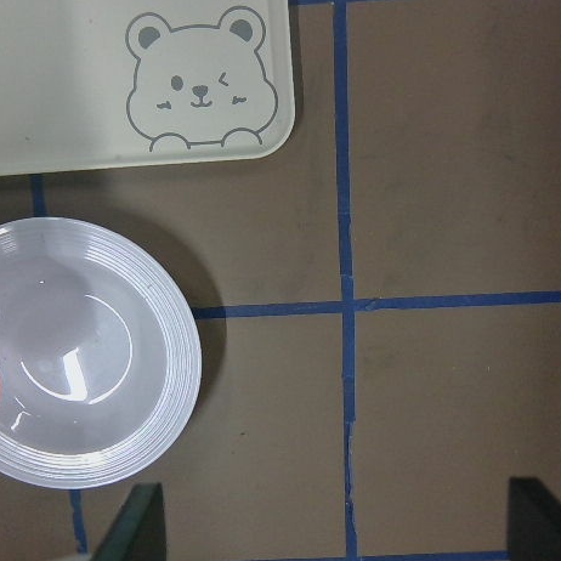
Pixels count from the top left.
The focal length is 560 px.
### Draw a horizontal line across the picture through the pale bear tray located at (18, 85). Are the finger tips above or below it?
In the picture, the finger tips are below the pale bear tray located at (18, 85).

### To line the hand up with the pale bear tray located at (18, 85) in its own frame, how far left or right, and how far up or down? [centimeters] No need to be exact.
Move 22 centimeters to the left and 19 centimeters up.

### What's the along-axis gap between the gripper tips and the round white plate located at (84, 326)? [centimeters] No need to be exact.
Approx. 31 centimeters.

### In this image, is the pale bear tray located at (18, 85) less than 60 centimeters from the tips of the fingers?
yes

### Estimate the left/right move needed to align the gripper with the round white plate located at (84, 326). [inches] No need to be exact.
About 7 inches to the left, I think.

